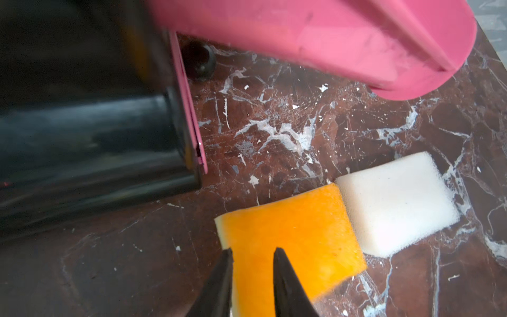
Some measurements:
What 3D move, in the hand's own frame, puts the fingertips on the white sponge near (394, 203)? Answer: Right by 13.5 cm, down by 2.4 cm and forward by 6.9 cm.
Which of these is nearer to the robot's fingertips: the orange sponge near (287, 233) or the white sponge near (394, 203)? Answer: The orange sponge.
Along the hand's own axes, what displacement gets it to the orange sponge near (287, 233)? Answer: Right by 2.8 cm, down by 2.5 cm and forward by 3.8 cm.
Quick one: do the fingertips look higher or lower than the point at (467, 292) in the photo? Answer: Higher.
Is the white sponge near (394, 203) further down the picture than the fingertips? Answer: No.
